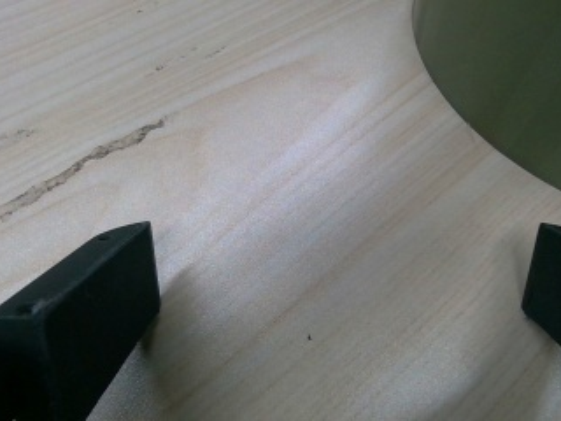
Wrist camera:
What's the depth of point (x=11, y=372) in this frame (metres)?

roughly 0.055 m

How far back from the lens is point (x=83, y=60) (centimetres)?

roughly 14.0 cm

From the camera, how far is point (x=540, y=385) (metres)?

roughly 0.084 m

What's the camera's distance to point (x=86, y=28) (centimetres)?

roughly 14.8 cm

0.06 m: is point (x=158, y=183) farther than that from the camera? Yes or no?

yes

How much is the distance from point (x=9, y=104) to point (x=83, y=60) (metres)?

roughly 0.028 m

